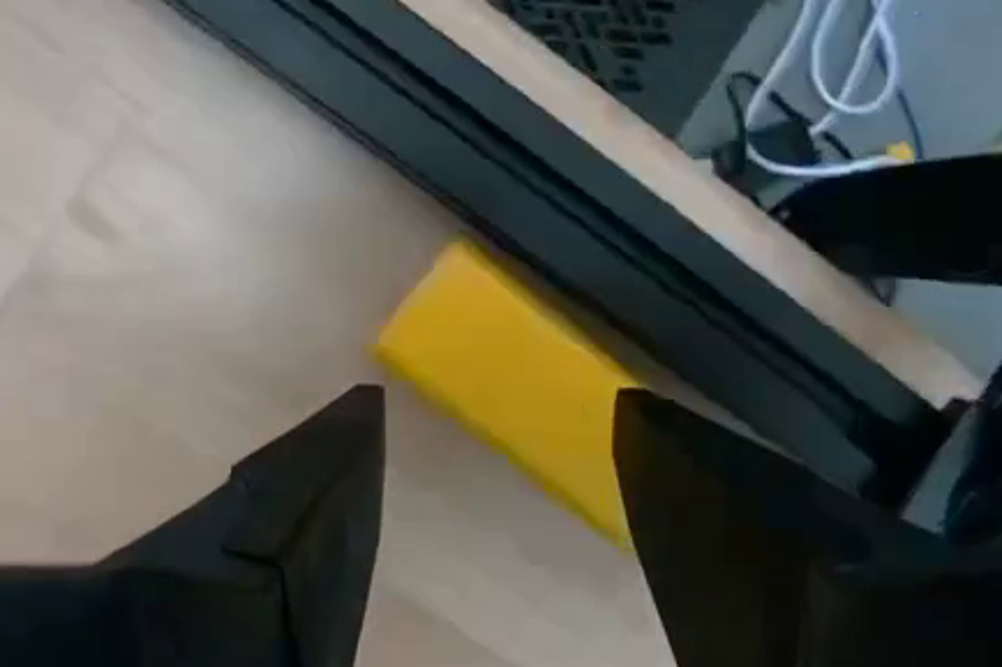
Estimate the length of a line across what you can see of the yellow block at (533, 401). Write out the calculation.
Actual size ≈ 2.2 cm
Edges: (496, 447), (582, 341)
Size in pixels = √((582 − 496)² + (447 − 341)²) = 136 px
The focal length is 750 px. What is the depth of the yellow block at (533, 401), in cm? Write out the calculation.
Distance from the camera = focal length × actual size / size in pixels = 750 × 2.2 / 136 = 12.1 cm
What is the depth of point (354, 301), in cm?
13.5
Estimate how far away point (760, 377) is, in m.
0.126
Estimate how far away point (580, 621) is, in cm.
14.2
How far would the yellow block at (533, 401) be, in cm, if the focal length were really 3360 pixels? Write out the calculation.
Distance from the camera = focal length × actual size / size in pixels = 3360 × 2.2 / 136 = 54.4 cm
